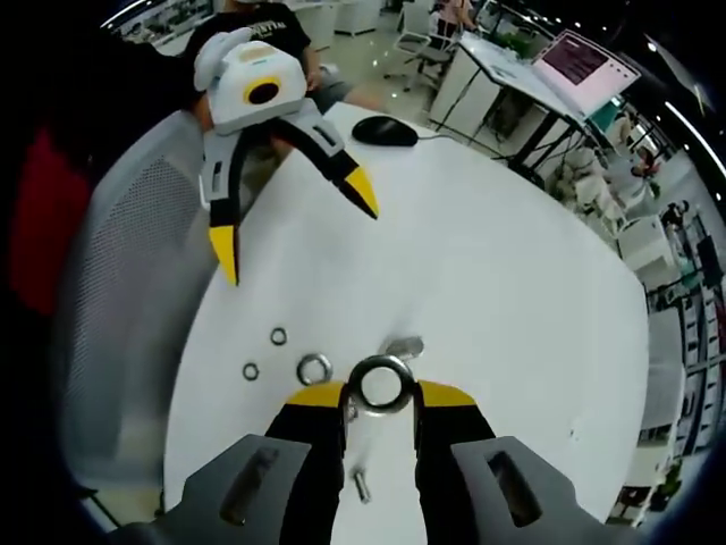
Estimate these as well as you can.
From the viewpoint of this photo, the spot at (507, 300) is 297 millimetres away.
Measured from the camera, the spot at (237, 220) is 172 millimetres away.
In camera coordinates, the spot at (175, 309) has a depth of 235 millimetres.
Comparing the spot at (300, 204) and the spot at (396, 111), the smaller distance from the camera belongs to the spot at (300, 204).
